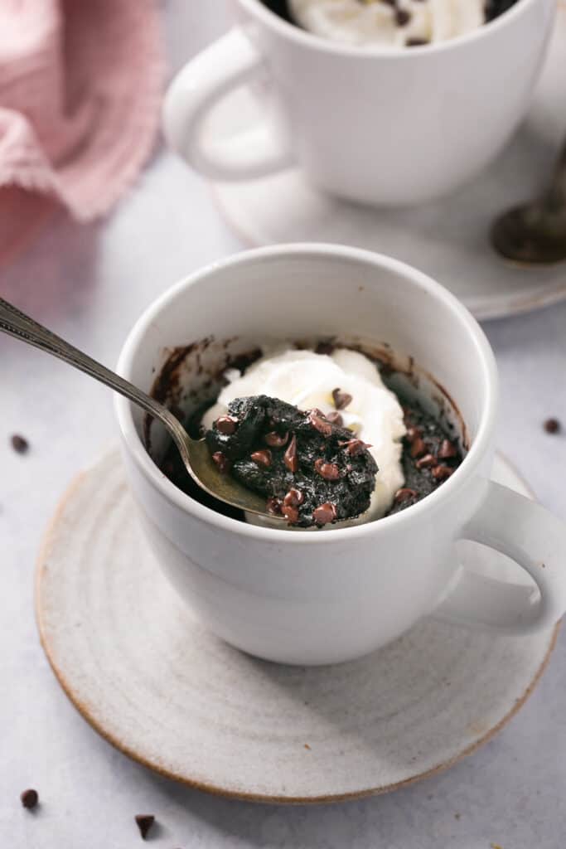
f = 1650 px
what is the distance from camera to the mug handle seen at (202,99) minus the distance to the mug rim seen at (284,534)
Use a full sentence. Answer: The range offset of the mug handle seen at (202,99) beyond the mug rim seen at (284,534) is 15.5 cm.
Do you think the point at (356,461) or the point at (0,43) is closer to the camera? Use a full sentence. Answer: When the point at (356,461) and the point at (0,43) are compared by distance to the camera, the closer is the point at (356,461).
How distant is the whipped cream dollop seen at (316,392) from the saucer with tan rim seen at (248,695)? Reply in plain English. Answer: Straight-line distance, the saucer with tan rim seen at (248,695) to the whipped cream dollop seen at (316,392): 8.2 cm.
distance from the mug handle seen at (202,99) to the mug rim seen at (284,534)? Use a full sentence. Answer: The Euclidean distance from the mug handle seen at (202,99) to the mug rim seen at (284,534) measures 20.4 cm.
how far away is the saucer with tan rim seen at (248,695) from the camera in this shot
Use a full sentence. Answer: Relative to the camera, the saucer with tan rim seen at (248,695) sits at a depth of 43.5 cm.
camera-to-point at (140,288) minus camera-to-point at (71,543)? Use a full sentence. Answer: The point at (140,288) is farther from the camera than the point at (71,543) by 11.3 cm.
